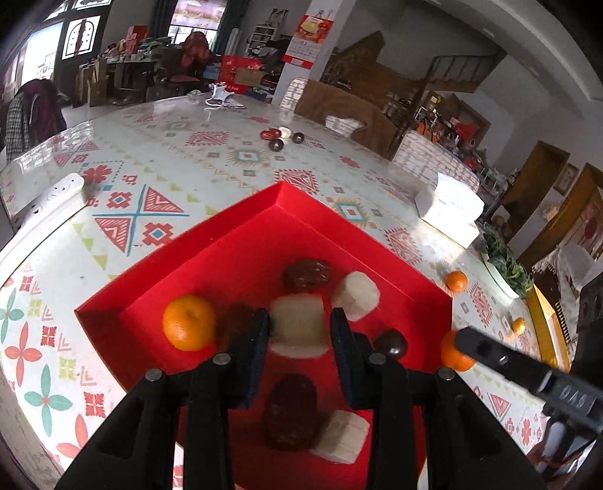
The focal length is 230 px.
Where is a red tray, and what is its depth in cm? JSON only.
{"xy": [233, 257], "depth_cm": 19.0}
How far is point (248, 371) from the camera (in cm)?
7.2
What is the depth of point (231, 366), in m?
0.07
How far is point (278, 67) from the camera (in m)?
1.93
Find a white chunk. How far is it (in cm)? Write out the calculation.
Location: (357, 295)
Endpoints: (340, 283), (372, 310)
Apparent size = √((372 - 340)² + (310 - 283)²) = 42 px
Real size ≈ 3.3 cm
Distance = focal length · real size / apparent size = 230 · 3.3 / 42 = 18.1 cm
